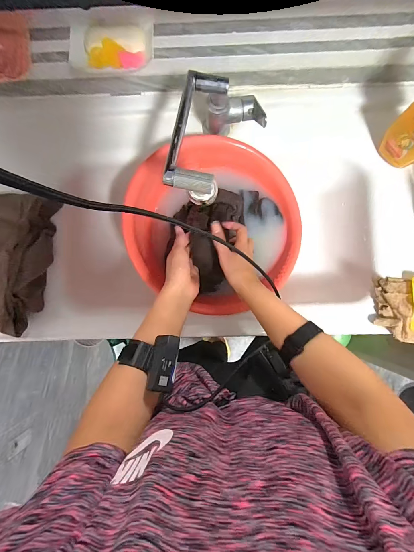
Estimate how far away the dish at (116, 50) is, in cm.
41.6
